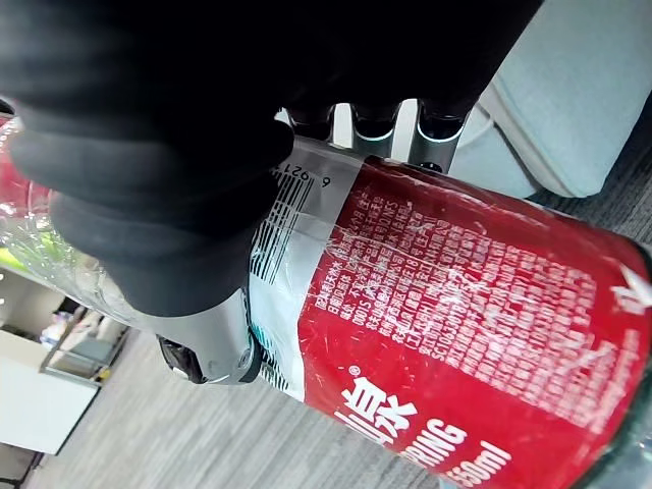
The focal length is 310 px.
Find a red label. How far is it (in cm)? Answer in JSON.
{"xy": [474, 326], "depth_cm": 7.4}
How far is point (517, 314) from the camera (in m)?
0.072
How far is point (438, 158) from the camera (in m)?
0.125
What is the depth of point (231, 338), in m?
0.085
